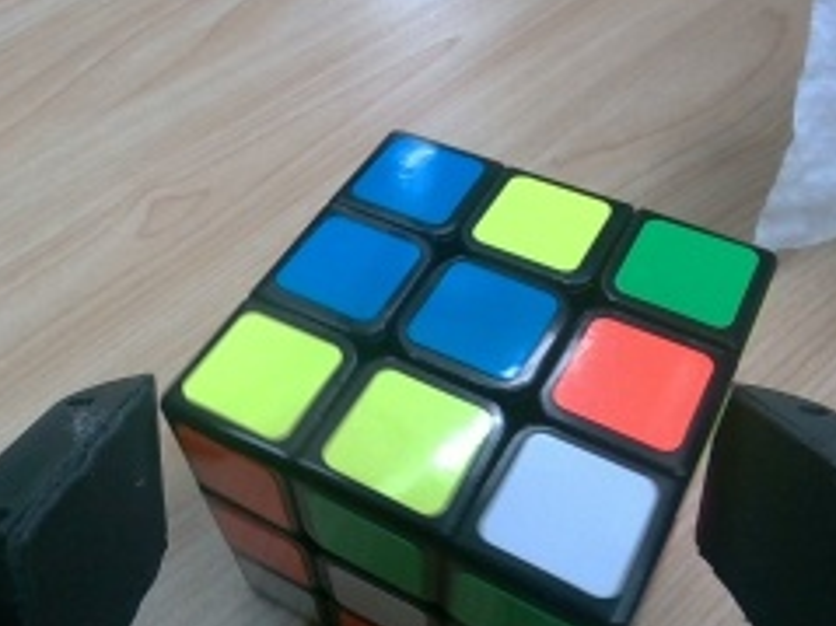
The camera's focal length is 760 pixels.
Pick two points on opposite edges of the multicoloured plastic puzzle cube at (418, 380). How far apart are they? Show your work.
True size ≈ 5.3 cm
Edges: (249, 296), (675, 509)
Apparent size = √((675 − 249)² + (509 − 296)²) = 476 px
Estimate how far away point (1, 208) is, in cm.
19.3
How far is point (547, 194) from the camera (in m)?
0.095
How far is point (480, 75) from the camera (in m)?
0.213
